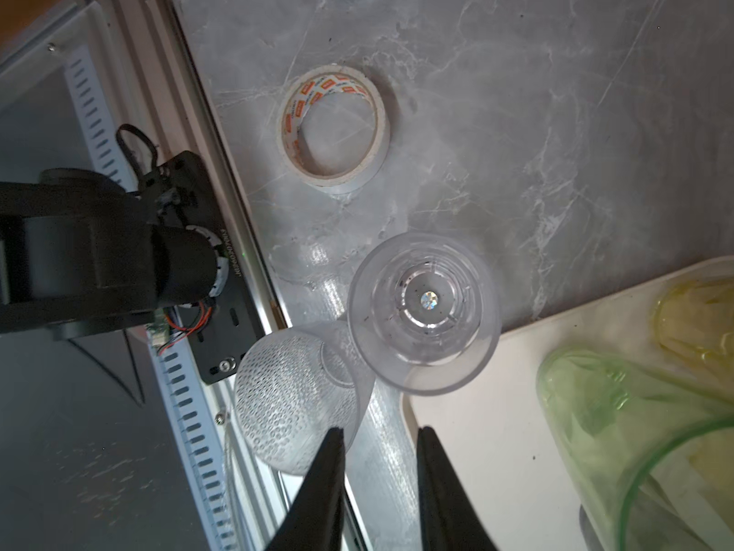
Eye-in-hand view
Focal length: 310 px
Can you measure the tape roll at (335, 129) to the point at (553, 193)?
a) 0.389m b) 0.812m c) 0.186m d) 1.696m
c
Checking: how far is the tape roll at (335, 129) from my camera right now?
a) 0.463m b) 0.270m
b
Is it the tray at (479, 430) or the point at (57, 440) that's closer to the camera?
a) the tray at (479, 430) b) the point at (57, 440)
a
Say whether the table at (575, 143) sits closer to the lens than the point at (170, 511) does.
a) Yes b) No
a
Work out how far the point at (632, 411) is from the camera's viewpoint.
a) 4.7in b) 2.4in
a
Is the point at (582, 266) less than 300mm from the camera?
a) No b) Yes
b
